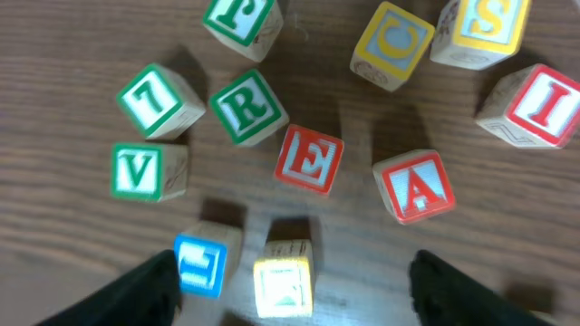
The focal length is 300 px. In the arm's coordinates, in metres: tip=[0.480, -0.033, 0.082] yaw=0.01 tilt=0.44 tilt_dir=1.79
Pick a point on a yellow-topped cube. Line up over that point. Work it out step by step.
Yellow-topped cube: pixel (283, 267)
Going straight down, the gripper lands at: (303, 215)
Gap right in the picture ≈ -0.009 m
Gap up in the picture ≈ -0.022 m
Picture right, in the arm's axes = (cos(yaw), sin(yaw)) = (cos(0.01), sin(0.01)) = (1.000, 0.010)
Picture up, in the arm's axes = (-sin(yaw), cos(yaw)) = (-0.010, 1.000)
Move = gap right × picture right + gap up × picture up = -0.009 × (1.000, 0.010) + (-0.022) × (-0.010, 1.000) = (-0.009, -0.022) m
Target = tip + move = (0.480, -0.033) + (-0.009, -0.022) = (0.471, -0.055) m
Distance to move = √((-0.009)² + (-0.022)²) = 0.024 m
Lined up already (within 0.02 m)? 0.024 ≥ 0.02, so no
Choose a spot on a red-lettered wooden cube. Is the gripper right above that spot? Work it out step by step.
Red-lettered wooden cube: pixel (311, 154)
Going straight down, the gripper lands at: (303, 215)
Gap right in the picture ≈ 0.004 m
Gap up in the picture ≈ 0.037 m
Picture right, in the arm's axes = (cos(yaw), sin(yaw)) = (cos(0.01), sin(0.01)) = (1.000, 0.010)
Picture up, in the arm's axes = (-sin(yaw), cos(yaw)) = (-0.010, 1.000)
Move = gap right × picture right + gap up × picture up = 0.004 × (1.000, 0.010) + 0.037 × (-0.010, 1.000) = (0.004, 0.037) m
Target = tip + move = (0.480, -0.033) + (0.004, 0.037) = (0.484, 0.004) m
Distance to move = √(0.004² + 0.037²) = 0.037 m
Lined up (within 0.02 m)? 0.037 ≥ 0.02, so no
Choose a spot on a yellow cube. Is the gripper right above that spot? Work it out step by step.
Yellow cube: pixel (397, 35)
Going straight down, the gripper lands at: (303, 215)
Gap right in the picture ≈ 0.046 m
Gap up in the picture ≈ 0.096 m
Picture right, in the arm's axes = (cos(yaw), sin(yaw)) = (cos(0.01), sin(0.01)) = (1.000, 0.010)
Picture up, in the arm's axes = (-sin(yaw), cos(yaw)) = (-0.010, 1.000)
Move = gap right × picture right + gap up × picture up = 0.046 × (1.000, 0.010) + 0.096 × (-0.010, 1.000) = (0.045, 0.096) m
Target = tip + move = (0.480, -0.033) + (0.045, 0.096) = (0.525, 0.063) m
Distance to move = √(0.045² + 0.096²) = 0.106 m
Lined up (within 0.02 m)? 0.106 ≥ 0.02, so no
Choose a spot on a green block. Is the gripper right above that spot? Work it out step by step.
Green block: pixel (246, 105)
Going straight down, the gripper lands at: (303, 215)
Gap right in the picture ≈ -0.028 m
Gap up in the picture ≈ 0.062 m
Picture right, in the arm's axes = (cos(yaw), sin(yaw)) = (cos(0.01), sin(0.01)) = (1.000, 0.010)
Picture up, in the arm's axes = (-sin(yaw), cos(yaw)) = (-0.010, 1.000)
Move = gap right × picture right + gap up × picture up = -0.028 × (1.000, 0.010) + 0.062 × (-0.010, 1.000) = (-0.029, 0.062) m
Target = tip + move = (0.480, -0.033) + (-0.029, 0.062) = (0.451, 0.029) m
Distance to move = √((-0.029)² + 0.062²) = 0.068 m
Lined up (within 0.02 m)? 0.068 ≥ 0.02, so no
